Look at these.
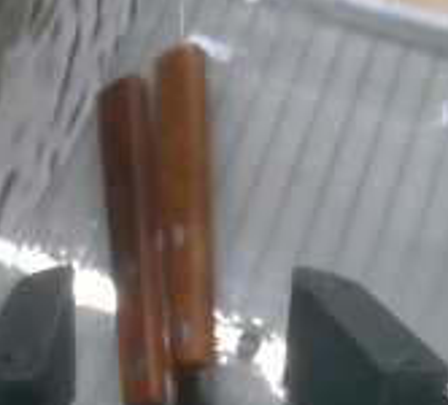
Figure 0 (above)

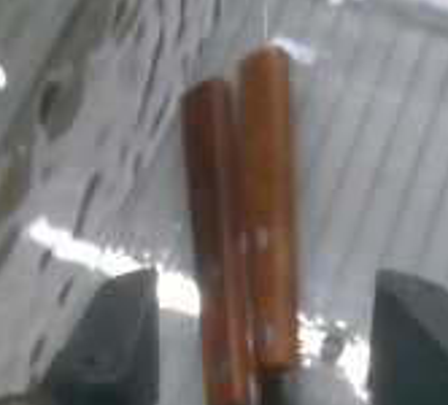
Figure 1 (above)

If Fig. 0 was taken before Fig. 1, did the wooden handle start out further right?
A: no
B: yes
A
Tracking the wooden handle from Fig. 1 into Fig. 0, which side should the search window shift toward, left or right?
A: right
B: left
B
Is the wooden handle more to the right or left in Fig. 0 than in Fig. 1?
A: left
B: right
A
